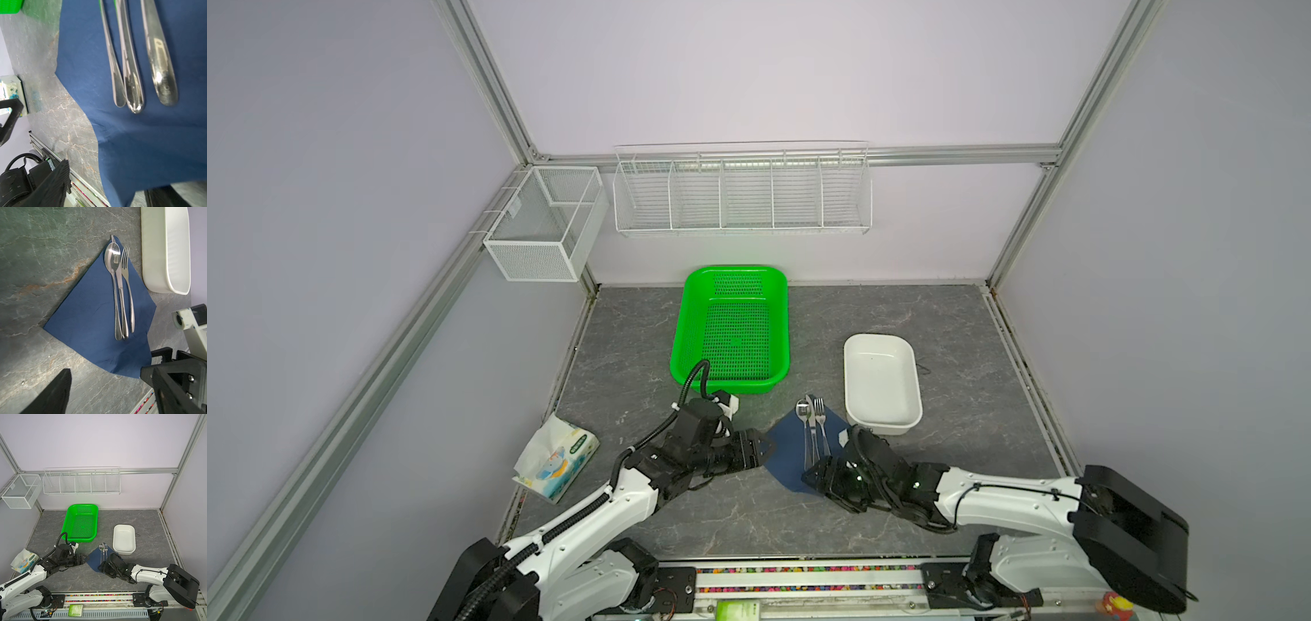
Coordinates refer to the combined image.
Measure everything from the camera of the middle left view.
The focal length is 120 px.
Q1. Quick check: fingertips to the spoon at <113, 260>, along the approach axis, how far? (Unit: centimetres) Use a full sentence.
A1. Projected onto the approach axis, the distance from the fingertips to the spoon at <113, 260> comes to 16.8 cm.

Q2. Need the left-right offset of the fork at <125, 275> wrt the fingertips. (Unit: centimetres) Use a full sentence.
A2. The arm's lateral step to align the jaws with the fork at <125, 275> is 3.7 cm to the right.

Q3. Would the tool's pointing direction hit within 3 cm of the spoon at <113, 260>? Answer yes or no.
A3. No.

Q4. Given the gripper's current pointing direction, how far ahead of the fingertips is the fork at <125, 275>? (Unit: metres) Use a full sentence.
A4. Measured along the approach axis, the fingertips are short of the fork at <125, 275> by 0.184 m.

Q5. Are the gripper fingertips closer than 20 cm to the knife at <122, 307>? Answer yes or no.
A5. Yes.

